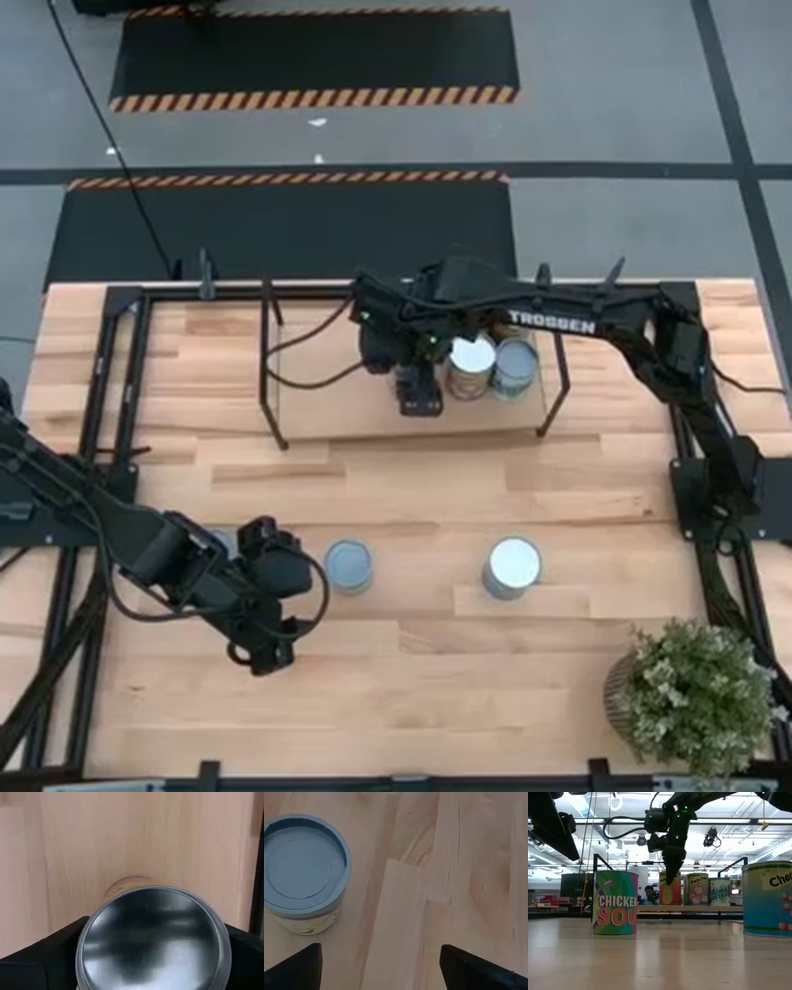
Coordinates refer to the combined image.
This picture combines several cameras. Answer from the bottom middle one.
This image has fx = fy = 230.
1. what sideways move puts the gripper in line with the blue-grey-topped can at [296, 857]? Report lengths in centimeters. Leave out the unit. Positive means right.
-5
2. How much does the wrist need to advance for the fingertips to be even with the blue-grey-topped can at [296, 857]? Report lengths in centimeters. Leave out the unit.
6
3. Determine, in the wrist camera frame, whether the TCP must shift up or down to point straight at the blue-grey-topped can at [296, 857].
up
